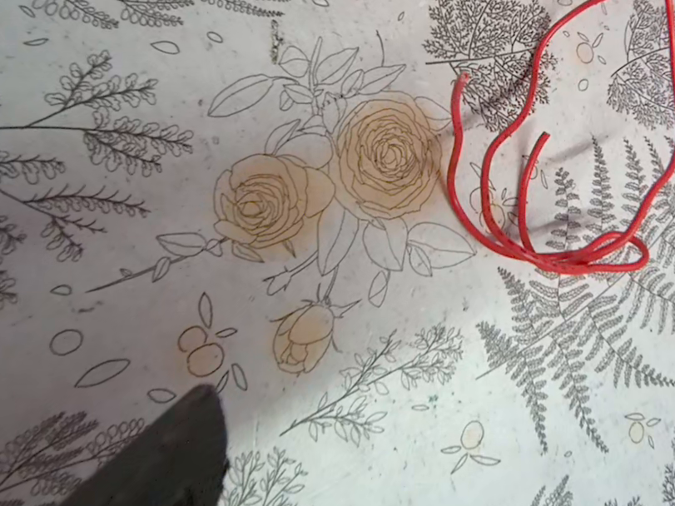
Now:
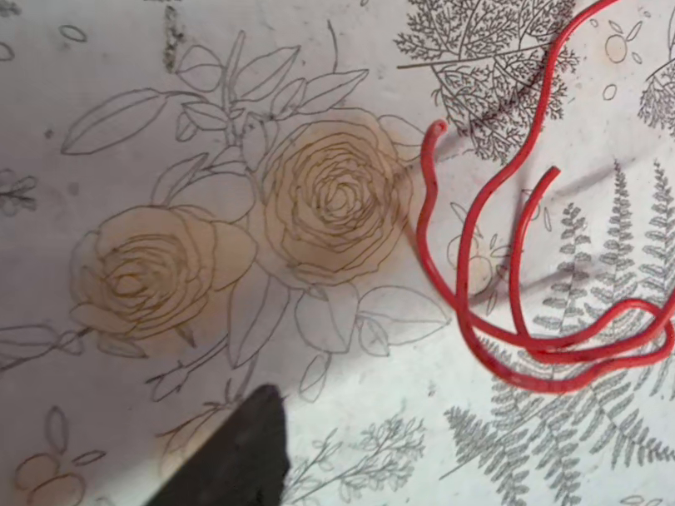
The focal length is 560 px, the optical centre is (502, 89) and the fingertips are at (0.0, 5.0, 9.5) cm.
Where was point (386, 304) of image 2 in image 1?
[428, 236]
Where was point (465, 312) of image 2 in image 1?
[488, 242]
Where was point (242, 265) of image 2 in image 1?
[325, 200]
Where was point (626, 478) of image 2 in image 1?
[627, 397]
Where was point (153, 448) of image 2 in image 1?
[268, 330]
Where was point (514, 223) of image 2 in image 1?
[519, 180]
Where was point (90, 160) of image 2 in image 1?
[225, 121]
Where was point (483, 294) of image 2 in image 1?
[499, 234]
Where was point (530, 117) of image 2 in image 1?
[524, 101]
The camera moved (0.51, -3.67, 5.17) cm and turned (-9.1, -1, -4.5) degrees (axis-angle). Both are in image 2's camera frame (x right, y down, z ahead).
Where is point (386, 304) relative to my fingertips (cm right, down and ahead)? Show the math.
Same point in image 1: (428, 236)
Lens distortion: small
Without the rotation = (428, 236) rotated by (9.1, 1, 4.5) degrees = (432, 138)
Disparity in y = 138 − 304 = -166 px
Pixels from centre = 138 − 89 = 49 px
Depth = (focal length × move down − pixels from centre × move ahead) ÷ disparity = (560 × (-3.67) − 49 × 5.17) ÷ (-166) = (-2055.2 − 253.33) ÷ (-166) = -2308.53 ÷ (-166) = 13.9 cm
Right of the camera ≈ -2.9 cm
Down from the camera ≈ 5.0 cm
Offset = (right, down, depth) − fingertips = (-2.9, 5.0, 13.9) − (0.0, 5.0, 9.5) = (-2.9, 0.0, 4.4) cm
Between the fingers? no
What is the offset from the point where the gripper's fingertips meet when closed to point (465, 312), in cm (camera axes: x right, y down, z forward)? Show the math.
Same point in image 1: (488, 242)
Lens distortion: small
Without the rotation = (488, 242) rotated by (9.1, 1, 4.5) degrees = (490, 149)
Disparity in y = 149 − 312 = -163 px
Pixels from centre = 149 − 89 = 60 px
Depth = (focal length × move down − pixels from centre × move ahead) ÷ disparity = (560 × (-3.67) − 60 × 5.17) ÷ (-163) = (-2055.2 − 310.2) ÷ (-163) = -2365.4 ÷ (-163) = 14.5 cm
Right of the camera ≈ -0.9 cm
Down from the camera ≈ 5.4 cm
Offset = (right, down, depth) − fingertips = (-0.9, 5.4, 14.5) − (0.0, 5.0, 9.5) = (-0.9, 0.4, 5.0) cm
Between the fingers? no
